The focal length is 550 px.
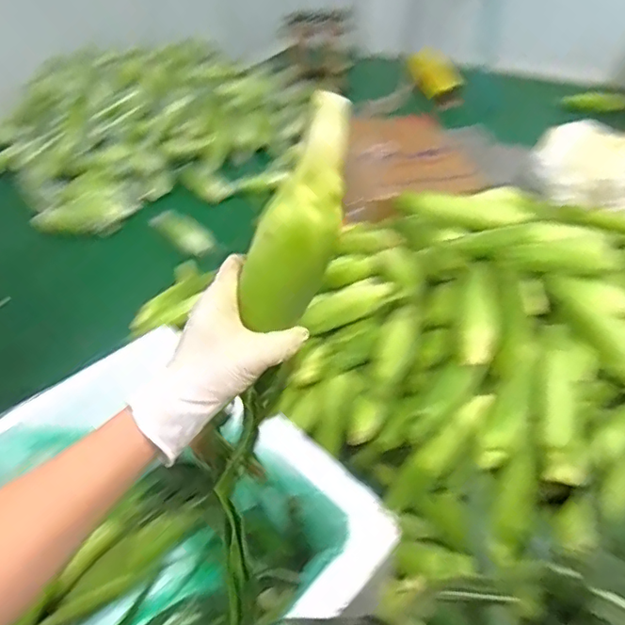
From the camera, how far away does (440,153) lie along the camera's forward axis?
148.2 centimetres

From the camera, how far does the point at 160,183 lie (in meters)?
1.646

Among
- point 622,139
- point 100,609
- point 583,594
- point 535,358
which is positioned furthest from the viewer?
point 622,139

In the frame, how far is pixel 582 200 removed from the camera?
4.778ft

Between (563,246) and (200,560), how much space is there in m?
0.767

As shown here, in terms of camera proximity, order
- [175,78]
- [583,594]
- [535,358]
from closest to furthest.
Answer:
[583,594], [535,358], [175,78]

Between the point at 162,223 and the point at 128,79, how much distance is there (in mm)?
627

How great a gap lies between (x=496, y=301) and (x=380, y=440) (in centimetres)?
29.8

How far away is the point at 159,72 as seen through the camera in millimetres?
1895

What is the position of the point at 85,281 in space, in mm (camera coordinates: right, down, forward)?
(-571, -77, 1379)

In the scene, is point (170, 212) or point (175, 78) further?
point (175, 78)

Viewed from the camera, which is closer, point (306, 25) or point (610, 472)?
point (610, 472)

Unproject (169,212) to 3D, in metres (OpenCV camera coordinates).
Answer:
(-0.412, -0.290, 1.586)

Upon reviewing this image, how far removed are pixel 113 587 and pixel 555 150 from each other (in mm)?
1487

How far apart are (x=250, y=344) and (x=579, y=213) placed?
1188 mm

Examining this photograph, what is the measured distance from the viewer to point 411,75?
2.006 m

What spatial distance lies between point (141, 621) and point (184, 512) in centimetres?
15.2

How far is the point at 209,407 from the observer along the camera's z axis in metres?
0.392

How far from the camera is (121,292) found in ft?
4.457

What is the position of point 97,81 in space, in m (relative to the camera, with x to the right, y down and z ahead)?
(-0.688, -0.739, 1.757)

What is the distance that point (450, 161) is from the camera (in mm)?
1485

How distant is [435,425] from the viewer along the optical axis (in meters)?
0.891

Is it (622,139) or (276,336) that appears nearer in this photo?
(276,336)
